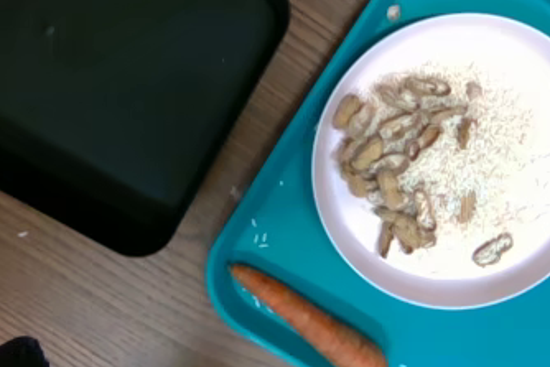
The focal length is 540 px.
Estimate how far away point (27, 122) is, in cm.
34.5
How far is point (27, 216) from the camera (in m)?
0.357
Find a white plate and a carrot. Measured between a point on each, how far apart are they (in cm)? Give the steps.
White plate: at (476, 40), depth ≈ 33.2 cm
Carrot: at (338, 341), depth ≈ 35.0 cm
Gap across the image ≈ 21.1 cm
Depth gap = 35.0 - 33.2 = 1.8 cm
Straight-line distance = √(gap across the image² + depth gap²) = √(21.1² + 1.8²) = 21.2 cm
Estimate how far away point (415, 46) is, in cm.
33.1
